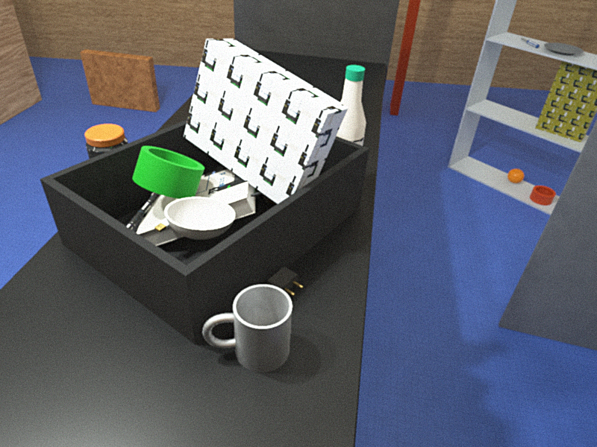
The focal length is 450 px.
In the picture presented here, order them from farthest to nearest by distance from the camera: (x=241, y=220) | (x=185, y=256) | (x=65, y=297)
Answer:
(x=241, y=220) → (x=185, y=256) → (x=65, y=297)

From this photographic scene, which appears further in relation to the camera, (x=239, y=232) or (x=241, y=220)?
(x=241, y=220)

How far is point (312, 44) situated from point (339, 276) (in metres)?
1.059

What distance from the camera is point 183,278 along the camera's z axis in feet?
1.649

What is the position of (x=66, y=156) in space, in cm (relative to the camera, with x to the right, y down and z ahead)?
(-114.8, -33.5, 224.7)

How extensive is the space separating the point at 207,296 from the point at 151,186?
198 millimetres

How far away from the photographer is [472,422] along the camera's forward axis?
1.235 meters

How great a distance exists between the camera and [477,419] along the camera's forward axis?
1.241m

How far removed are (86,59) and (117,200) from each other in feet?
7.312

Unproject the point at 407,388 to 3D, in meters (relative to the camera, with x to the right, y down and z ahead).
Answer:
(0.313, 0.476, 1.307)

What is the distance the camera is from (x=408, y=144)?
2539 millimetres

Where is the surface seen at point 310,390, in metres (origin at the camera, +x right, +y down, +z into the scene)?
(0.013, 0.195, 0.527)

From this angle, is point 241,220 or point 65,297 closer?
point 65,297

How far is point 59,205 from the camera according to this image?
0.636 metres

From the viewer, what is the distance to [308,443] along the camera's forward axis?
1.567ft

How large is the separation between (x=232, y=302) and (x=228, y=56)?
13.44 inches

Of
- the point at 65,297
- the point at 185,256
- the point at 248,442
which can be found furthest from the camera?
the point at 185,256

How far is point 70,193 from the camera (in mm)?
611

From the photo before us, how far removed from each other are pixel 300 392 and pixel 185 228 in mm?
245

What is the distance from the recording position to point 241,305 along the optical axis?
543mm

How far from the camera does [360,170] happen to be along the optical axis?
766 millimetres

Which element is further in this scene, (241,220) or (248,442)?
(241,220)

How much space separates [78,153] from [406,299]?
5.707ft
